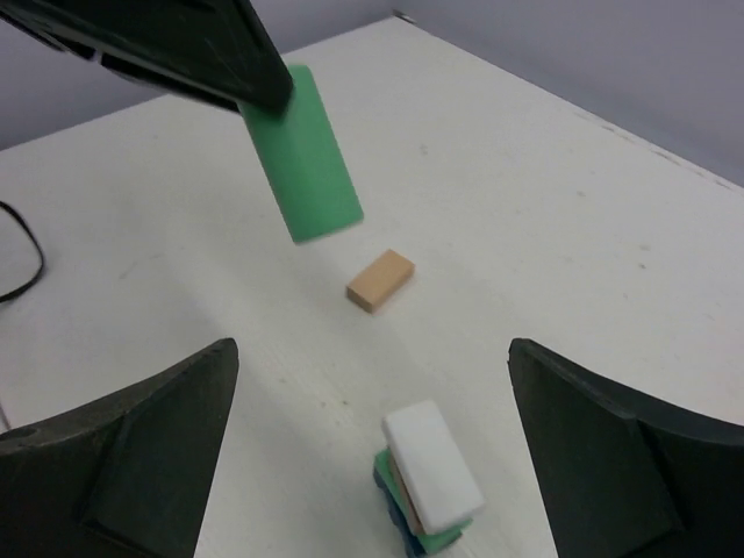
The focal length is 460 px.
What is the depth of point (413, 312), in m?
0.399
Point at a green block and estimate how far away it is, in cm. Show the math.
Pixel: (295, 144)
Edges: (263, 167), (335, 140)
Span in pixels = sqrt((335 - 263)^2 + (167 - 140)^2) = 77 px
True span ≈ 3.0 cm
Depth = focal length * true span / span in pixels = 460 * 3.0 / 77 = 17.9 cm
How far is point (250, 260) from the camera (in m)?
0.433
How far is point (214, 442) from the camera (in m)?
0.127
